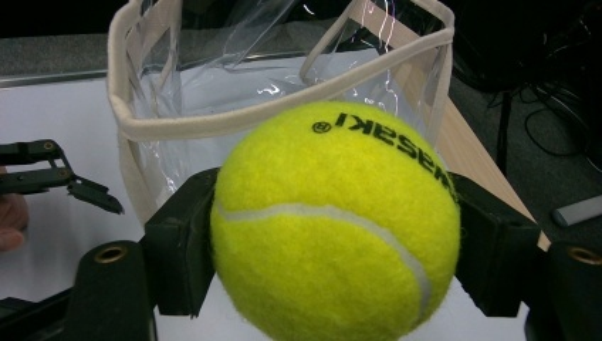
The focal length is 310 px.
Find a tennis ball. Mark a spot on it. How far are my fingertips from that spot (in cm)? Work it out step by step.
Where the fingertips would meet: at (324, 188), depth ~ 11.2 cm
Tennis ball: at (335, 213), depth ~ 6.1 cm
Forward = object depth - fingertip depth = 6.1 - 11.2 = -5.1 cm
Right of the fingertips ~ -0.2 cm
Down from the fingertips ~ 0.2 cm
Straight-line distance = sqrt(forward**2 + right**2 + down**2) = sqrt((-5.1)**2 + (-0.2)**2 + 0.2**2) = 5.1 cm
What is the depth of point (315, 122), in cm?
7.3
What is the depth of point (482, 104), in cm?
143.3
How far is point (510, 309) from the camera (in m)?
0.073
